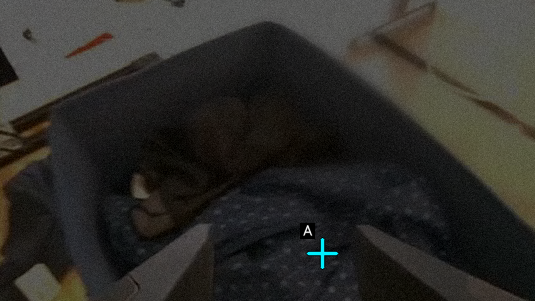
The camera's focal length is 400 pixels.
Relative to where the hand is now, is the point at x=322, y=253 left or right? right
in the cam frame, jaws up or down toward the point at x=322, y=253 down
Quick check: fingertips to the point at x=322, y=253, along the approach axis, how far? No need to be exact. ~177 millimetres
